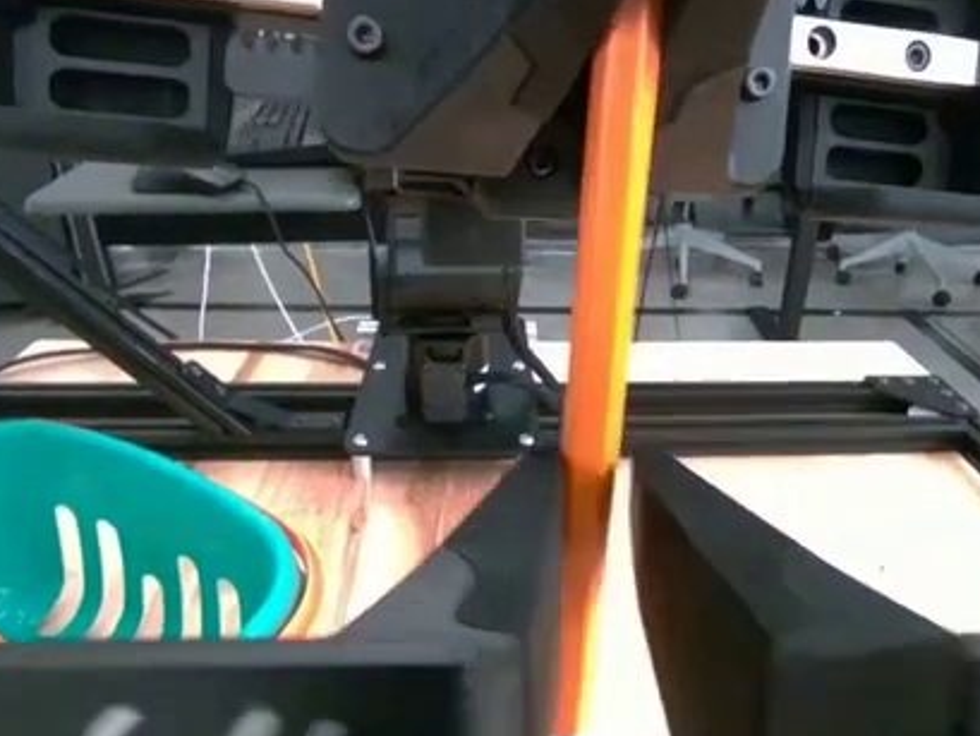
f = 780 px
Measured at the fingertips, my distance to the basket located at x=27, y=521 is 357mm.
